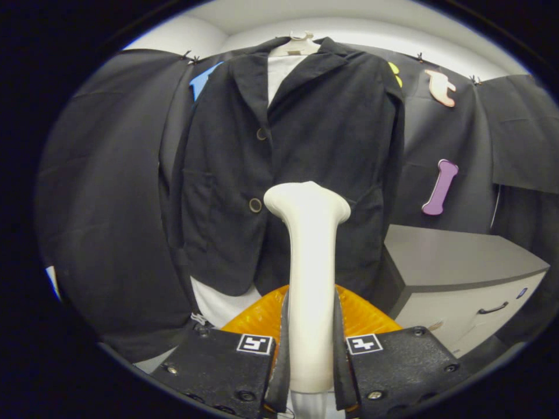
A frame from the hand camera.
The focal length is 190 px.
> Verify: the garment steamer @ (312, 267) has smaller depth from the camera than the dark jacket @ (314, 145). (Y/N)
Y
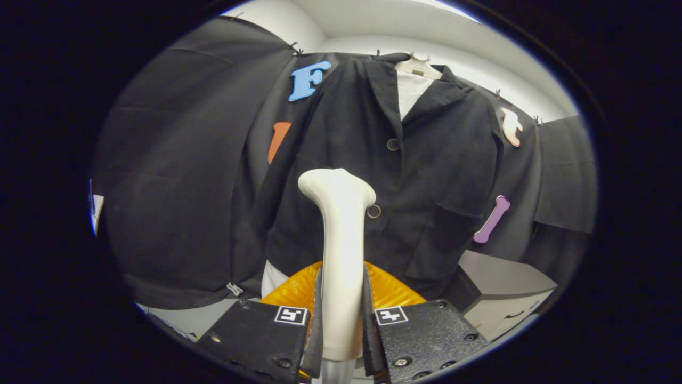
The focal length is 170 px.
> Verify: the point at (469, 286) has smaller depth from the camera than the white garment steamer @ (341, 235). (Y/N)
N
